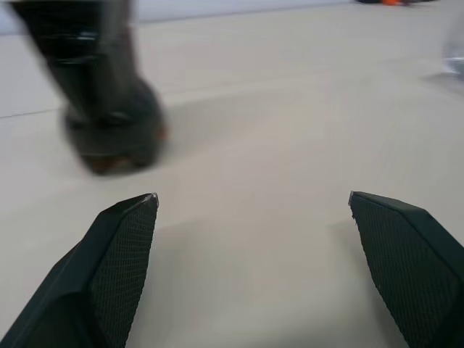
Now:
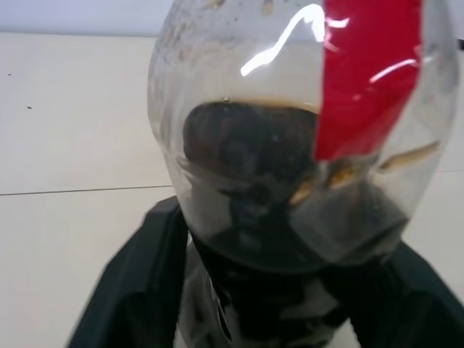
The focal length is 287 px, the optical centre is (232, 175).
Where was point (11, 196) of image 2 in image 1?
out of view
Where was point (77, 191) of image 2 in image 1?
out of view
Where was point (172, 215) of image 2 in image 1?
on the gripper
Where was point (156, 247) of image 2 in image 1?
on the gripper
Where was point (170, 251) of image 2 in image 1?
on the gripper
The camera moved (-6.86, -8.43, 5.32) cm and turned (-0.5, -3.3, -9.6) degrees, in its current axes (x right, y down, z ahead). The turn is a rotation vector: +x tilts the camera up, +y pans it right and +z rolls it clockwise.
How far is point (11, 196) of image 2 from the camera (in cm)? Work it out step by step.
Same point in image 1: out of view, so can't triangulate
Depth ~ 17.6 cm
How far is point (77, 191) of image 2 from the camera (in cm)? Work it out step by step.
Same point in image 1: out of view, so can't triangulate
Depth ~ 18.2 cm
